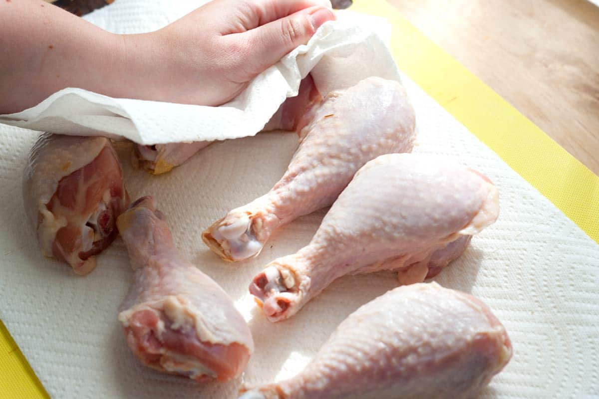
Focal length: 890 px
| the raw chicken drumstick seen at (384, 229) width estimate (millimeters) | 60 |
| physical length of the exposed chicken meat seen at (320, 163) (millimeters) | 128 |
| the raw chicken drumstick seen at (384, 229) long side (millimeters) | 127 |
